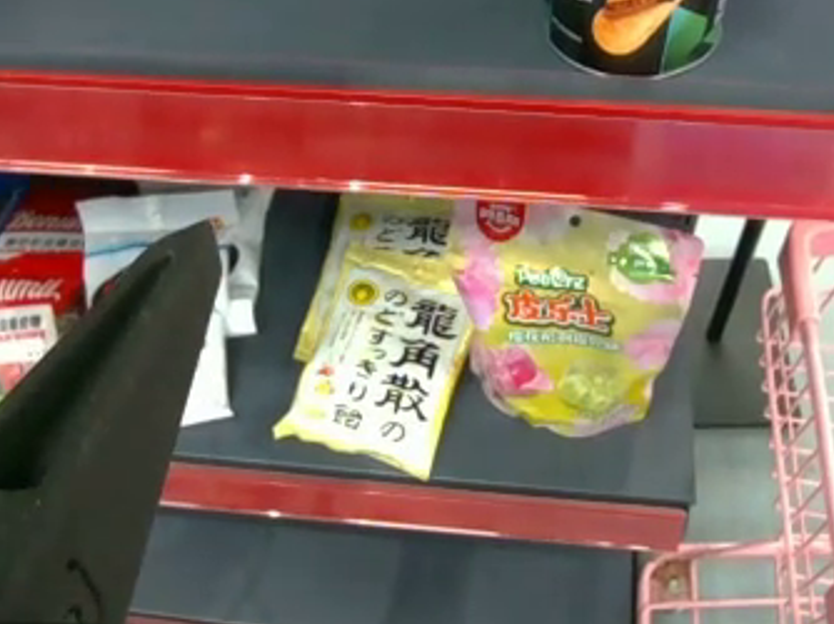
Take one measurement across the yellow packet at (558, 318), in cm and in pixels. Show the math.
Actual span ≈ 14.8 cm
Endpoints: (465, 300), (673, 342)
Span in pixels = √((673 − 465)² + (342 − 300)²) = 212 px
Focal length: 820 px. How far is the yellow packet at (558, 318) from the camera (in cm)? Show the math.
Depth = focal length × actual span / span in pixels = 820 × 14.8 / 212 = 57.2 cm
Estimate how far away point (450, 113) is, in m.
0.289
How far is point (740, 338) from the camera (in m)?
1.233
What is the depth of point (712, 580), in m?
1.096
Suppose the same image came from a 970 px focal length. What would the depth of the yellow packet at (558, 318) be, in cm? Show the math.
Depth = focal length × actual span / span in pixels = 970 × 14.8 / 212 = 67.7 cm
